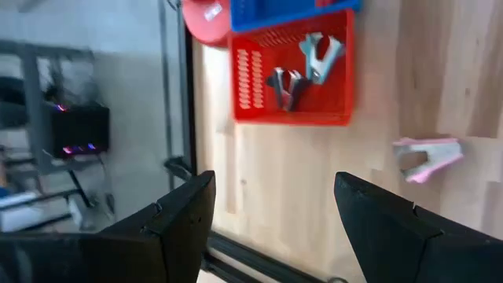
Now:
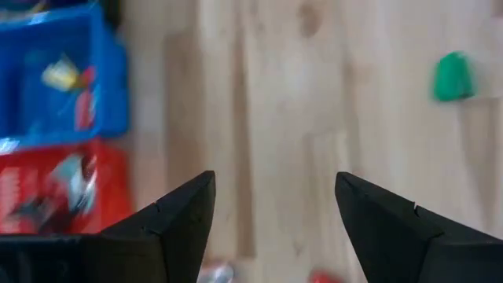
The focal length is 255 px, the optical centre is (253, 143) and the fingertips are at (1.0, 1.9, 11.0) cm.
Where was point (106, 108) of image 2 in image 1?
out of view
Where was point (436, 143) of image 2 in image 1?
out of view
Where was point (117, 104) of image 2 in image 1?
out of view
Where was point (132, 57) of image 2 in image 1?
out of view
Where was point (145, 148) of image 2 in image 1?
[375, 27]
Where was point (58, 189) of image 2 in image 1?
[297, 66]
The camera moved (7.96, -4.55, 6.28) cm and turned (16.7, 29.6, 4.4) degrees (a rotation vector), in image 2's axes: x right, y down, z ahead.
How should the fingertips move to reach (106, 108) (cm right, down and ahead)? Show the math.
Match in image 1: out of view, so can't triangulate
Estimated depth ~ 21.5 cm
Right of the camera = (x - centre x) * depth / focal length = (106 - 253) * 21.5 / 255 = -12.4 cm
Down from the camera = (y - centre y) * depth / focal length = (108 - 143) * 21.5 / 255 = -3.0 cm
From the fingertips = (right, down, depth) - fingertips = (-12.4, -3.0, 21.5) - (1.0, 1.9, 11.0) = (-13.4, -4.9, 10.5) cm
Between the fingers? no
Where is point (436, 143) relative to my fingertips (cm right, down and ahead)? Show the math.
Match in image 1: out of view, so can't triangulate
Estimated depth ~ 22.5 cm
Right of the camera ~ 16.4 cm
Down from the camera ~ 0.0 cm
From the fingertips = (right, down, depth) - fingertips = (16.4, 0.0, 22.5) - (1.0, 1.9, 11.0) = (15.4, -1.9, 11.5) cm
Between the fingers? no
